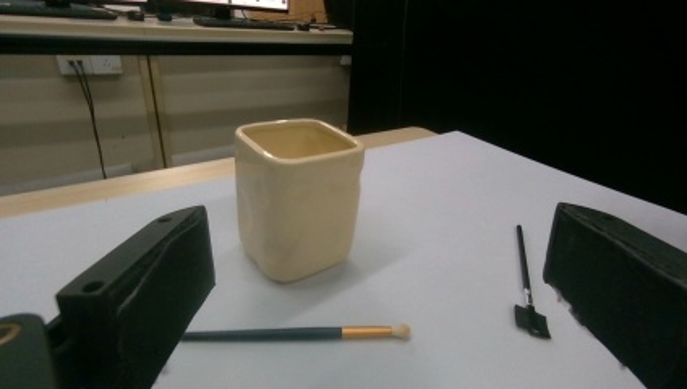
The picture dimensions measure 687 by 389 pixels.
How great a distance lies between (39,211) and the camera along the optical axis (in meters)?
0.335

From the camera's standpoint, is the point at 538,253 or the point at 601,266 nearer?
the point at 601,266

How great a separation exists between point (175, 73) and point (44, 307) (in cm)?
129.4

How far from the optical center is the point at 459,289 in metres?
0.296

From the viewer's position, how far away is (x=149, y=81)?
1.278 meters

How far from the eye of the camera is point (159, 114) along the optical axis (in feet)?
4.432

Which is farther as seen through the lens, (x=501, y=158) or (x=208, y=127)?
(x=208, y=127)

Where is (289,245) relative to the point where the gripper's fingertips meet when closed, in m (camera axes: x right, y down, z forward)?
(-0.050, 0.031, 0.144)

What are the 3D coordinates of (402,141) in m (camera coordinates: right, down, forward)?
(0.116, -0.100, 0.676)

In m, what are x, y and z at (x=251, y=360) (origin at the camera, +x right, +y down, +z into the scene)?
(-0.057, 0.105, 0.219)

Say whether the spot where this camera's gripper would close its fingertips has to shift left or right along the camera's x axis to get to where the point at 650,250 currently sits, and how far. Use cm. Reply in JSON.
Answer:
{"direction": "right", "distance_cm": 4.8}

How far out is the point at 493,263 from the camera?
0.333 metres

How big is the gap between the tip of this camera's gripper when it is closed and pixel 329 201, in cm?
14.5

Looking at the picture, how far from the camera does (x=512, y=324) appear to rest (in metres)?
0.267

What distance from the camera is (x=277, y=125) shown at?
0.967ft

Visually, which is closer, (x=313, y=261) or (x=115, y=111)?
(x=313, y=261)

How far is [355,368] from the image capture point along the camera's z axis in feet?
0.728

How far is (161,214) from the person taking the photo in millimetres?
349

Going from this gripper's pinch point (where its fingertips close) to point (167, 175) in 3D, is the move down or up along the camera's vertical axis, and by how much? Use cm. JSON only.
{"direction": "up", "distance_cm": 3.1}

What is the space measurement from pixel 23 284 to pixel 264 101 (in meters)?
1.459

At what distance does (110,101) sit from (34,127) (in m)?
0.231

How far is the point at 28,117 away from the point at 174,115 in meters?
0.441

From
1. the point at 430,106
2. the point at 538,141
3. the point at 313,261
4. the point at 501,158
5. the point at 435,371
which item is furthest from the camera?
the point at 430,106

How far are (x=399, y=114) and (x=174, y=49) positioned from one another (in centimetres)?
96.2

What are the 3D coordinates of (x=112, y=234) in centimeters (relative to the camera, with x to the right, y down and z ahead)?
(-20.8, 3.6, 31.5)

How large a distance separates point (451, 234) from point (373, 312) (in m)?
0.147

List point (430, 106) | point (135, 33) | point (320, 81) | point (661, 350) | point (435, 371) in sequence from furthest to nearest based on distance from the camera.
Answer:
point (320, 81) > point (430, 106) > point (135, 33) > point (435, 371) > point (661, 350)
